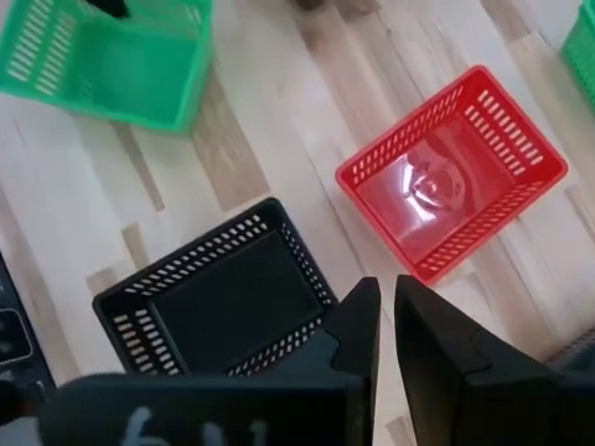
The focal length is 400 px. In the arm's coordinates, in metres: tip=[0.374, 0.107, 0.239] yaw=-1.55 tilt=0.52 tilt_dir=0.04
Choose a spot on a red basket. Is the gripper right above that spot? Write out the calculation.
Red basket: at (461, 166)
Where the gripper would land: (363, 292)
Gap right in the picture ≈ 0.092 m
Gap up in the picture ≈ 0.116 m
Picture right, in the arm's axes = (cos(yaw), sin(yaw)) = (cos(-1.55), sin(-1.55)) = (0.021, -1.000)
Picture up, in the arm's axes = (-sin(yaw), cos(yaw)) = (1.000, 0.021)
Move = gap right · picture right + gap up · picture up = 0.092 · (0.021, -1.000) + 0.116 · (1.000, 0.021) = (0.118, -0.090) m
Goal = tip + move = (0.374, 0.107) + (0.118, -0.090) = (0.492, 0.017) m
Length of the move = √(0.118² + (-0.090)²) = 0.148 m
Lined up (within 0.02 m)? 0.148 ≥ 0.02, so no
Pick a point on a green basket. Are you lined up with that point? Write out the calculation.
Green basket: at (101, 66)
Where the gripper would land: (363, 292)
Gap right in the picture ≈ -0.245 m
Gap up in the picture ≈ 0.206 m
Picture right, in the arm's axes = (cos(yaw), sin(yaw)) = (cos(-1.55), sin(-1.55)) = (0.021, -1.000)
Picture up, in the arm's axes = (-sin(yaw), cos(yaw)) = (1.000, 0.021)
Move = gap right · picture right + gap up · picture up = -0.245 · (0.021, -1.000) + 0.206 · (1.000, 0.021) = (0.201, 0.249) m
Goal = tip + move = (0.374, 0.107) + (0.201, 0.249) = (0.575, 0.356) m
Length of the move = √(0.201² + 0.249²) = 0.320 m
Lined up (within 0.02 m)? 0.320 ≥ 0.02, so no
